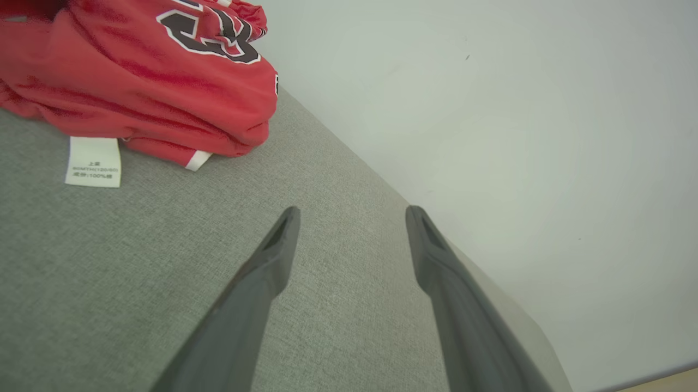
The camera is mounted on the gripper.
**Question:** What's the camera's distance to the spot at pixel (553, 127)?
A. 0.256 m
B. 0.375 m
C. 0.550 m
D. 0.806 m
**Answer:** C. 0.550 m

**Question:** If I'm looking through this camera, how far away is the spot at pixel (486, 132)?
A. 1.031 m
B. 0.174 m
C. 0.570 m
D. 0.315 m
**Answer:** C. 0.570 m

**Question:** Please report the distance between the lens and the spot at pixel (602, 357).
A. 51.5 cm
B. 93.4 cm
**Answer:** B. 93.4 cm

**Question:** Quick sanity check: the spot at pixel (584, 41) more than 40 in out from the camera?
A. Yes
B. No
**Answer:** B. No

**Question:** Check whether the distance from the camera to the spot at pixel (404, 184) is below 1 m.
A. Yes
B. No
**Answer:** A. Yes

